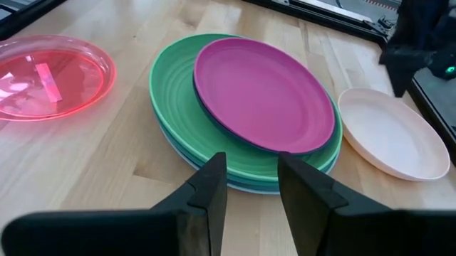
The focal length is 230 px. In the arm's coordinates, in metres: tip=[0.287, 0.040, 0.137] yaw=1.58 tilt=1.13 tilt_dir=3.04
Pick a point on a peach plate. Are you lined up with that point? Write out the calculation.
Peach plate: at (388, 135)
Where the gripper would land if it went straight down: (203, 251)
Offset right in the image ~ 0.298 m
Offset up in the image ~ 0.194 m
Image right, in the arm's axes = (cos(yaw), sin(yaw)) = (cos(1.58), sin(1.58)) = (-0.009, 1.000)
Image up, in the arm's axes = (-sin(yaw), cos(yaw)) = (-1.000, -0.009)
Move = offset right * image right + offset up * image up = 0.298 * (-0.009, 1.000) + 0.194 * (-1.000, -0.009) = (-0.197, 0.296) m
Target = tip + move = (0.287, 0.040) + (-0.197, 0.296) = (0.090, 0.336) m
Length of the move = sqrt((-0.197)**2 + 0.296**2) = 0.356 m
Lined up (within 0.02 m)? 0.356 >= 0.02, so no
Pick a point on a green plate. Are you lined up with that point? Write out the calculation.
Green plate: at (172, 93)
Where the gripper would land if it went straight down: (203, 251)
Offset right in the image ~ -0.057 m
Offset up in the image ~ 0.158 m
Image right, in the arm's axes = (cos(yaw), sin(yaw)) = (cos(1.58), sin(1.58)) = (-0.009, 1.000)
Image up, in the arm's axes = (-sin(yaw), cos(yaw)) = (-1.000, -0.009)
Move = offset right * image right + offset up * image up = -0.057 * (-0.009, 1.000) + 0.158 * (-1.000, -0.009) = (-0.157, -0.058) m
Target = tip + move = (0.287, 0.040) + (-0.157, -0.058) = (0.130, -0.018) m
Length of the move = sqrt((-0.157)**2 + (-0.058)**2) = 0.167 m
Lined up (within 0.02 m)? 0.167 >= 0.02, so no
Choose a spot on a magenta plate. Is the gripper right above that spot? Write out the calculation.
Magenta plate: at (260, 93)
Where the gripper would land if it went straight down: (203, 251)
Offset right in the image ~ 0.054 m
Offset up in the image ~ 0.180 m
Image right, in the arm's axes = (cos(yaw), sin(yaw)) = (cos(1.58), sin(1.58)) = (-0.009, 1.000)
Image up, in the arm's axes = (-sin(yaw), cos(yaw)) = (-1.000, -0.009)
Move = offset right * image right + offset up * image up = 0.054 * (-0.009, 1.000) + 0.180 * (-1.000, -0.009) = (-0.180, 0.052) m
Target = tip + move = (0.287, 0.040) + (-0.180, 0.052) = (0.107, 0.092) m
Length of the move = sqrt((-0.180)**2 + 0.052**2) = 0.187 m
Lined up (within 0.02 m)? 0.187 >= 0.02, so no
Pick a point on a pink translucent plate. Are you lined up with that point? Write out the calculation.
Pink translucent plate: at (50, 74)
Where the gripper would land if it went straight down: (203, 251)
Offset right in the image ~ -0.212 m
Offset up in the image ~ 0.187 m
Image right, in the arm's axes = (cos(yaw), sin(yaw)) = (cos(1.58), sin(1.58)) = (-0.009, 1.000)
Image up, in the arm's axes = (-sin(yaw), cos(yaw)) = (-1.000, -0.009)
Move = offset right * image right + offset up * image up = -0.212 * (-0.009, 1.000) + 0.187 * (-1.000, -0.009) = (-0.185, -0.214) m
Target = tip + move = (0.287, 0.040) + (-0.185, -0.214) = (0.102, -0.174) m
Length of the move = sqrt((-0.185)**2 + (-0.214)**2) = 0.283 m
Lined up (within 0.02 m)? 0.283 >= 0.02, so no
